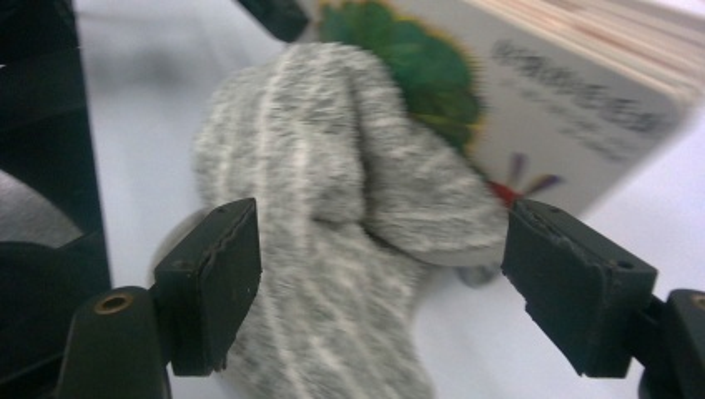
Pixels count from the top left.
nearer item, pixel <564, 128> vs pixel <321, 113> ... pixel <564, 128>
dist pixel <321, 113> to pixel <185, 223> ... 125 mm
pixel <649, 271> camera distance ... 62 mm
